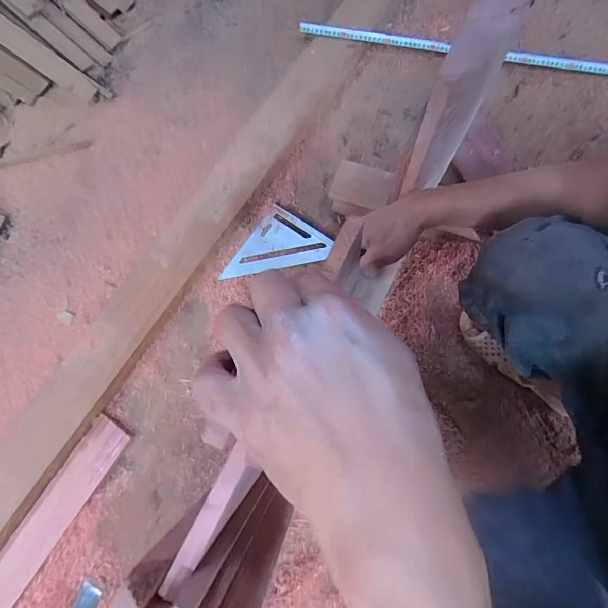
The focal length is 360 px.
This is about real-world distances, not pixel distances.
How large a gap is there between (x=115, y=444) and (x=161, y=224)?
0.417 meters

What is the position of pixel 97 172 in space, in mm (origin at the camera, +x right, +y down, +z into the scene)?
(-452, -299, 824)

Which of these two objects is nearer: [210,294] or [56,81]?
[210,294]

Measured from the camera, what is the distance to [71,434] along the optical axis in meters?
0.707

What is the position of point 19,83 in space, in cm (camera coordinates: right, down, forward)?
(-64.2, -50.9, 84.1)

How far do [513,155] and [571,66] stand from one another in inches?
9.62

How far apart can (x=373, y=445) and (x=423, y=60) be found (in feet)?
2.908

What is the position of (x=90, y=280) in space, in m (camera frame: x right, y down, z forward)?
(-0.426, -0.056, 0.780)

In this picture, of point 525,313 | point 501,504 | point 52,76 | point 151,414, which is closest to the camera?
point 525,313

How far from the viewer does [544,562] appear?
31.4 centimetres

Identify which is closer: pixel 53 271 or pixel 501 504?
pixel 501 504

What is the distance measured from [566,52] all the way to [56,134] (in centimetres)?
118.3

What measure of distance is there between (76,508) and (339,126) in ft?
2.813

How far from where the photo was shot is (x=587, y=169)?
32.6 centimetres

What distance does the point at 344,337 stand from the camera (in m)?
0.164

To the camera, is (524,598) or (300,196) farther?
(300,196)

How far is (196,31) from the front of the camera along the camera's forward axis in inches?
34.66

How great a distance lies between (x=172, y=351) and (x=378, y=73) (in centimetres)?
73.8

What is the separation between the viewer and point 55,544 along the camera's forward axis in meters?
0.691

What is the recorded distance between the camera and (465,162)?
2.168ft

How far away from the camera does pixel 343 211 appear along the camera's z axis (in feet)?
2.268

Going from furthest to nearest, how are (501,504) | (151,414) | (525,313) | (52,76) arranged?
(52,76) → (151,414) → (501,504) → (525,313)

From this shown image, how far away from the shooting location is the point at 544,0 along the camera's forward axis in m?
0.694
